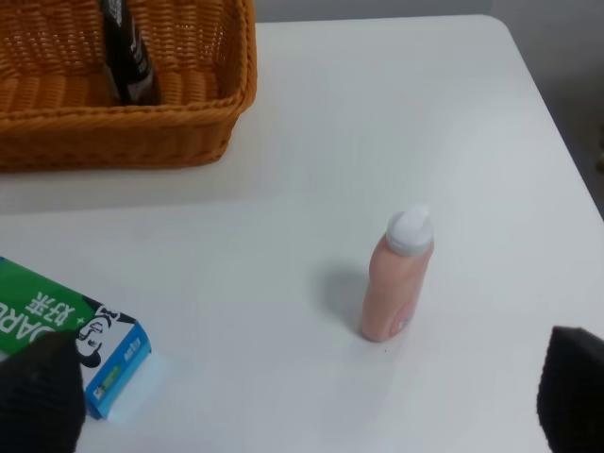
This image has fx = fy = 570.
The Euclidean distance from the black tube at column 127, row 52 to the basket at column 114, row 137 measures 7.3 cm.
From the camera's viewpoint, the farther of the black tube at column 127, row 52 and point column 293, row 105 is point column 293, row 105.
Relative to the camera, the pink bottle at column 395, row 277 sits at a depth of 35.8 cm.
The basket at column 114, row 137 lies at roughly 46.8 cm from the camera.
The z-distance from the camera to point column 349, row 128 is 56.3 cm.
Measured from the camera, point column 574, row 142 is 102.1 cm away.
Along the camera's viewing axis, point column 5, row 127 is 43.2 cm out.
